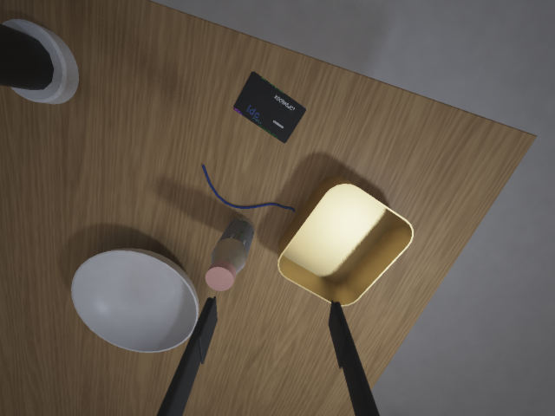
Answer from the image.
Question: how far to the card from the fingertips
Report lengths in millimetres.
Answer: 256 millimetres

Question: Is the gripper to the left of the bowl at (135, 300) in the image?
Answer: no

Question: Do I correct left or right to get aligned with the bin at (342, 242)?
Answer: right

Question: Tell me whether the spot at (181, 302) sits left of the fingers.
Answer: yes

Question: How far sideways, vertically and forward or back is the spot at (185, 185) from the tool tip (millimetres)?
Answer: left by 140 millimetres; up by 30 millimetres; forward by 218 millimetres

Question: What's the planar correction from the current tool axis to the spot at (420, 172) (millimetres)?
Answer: right by 209 millimetres; up by 51 millimetres

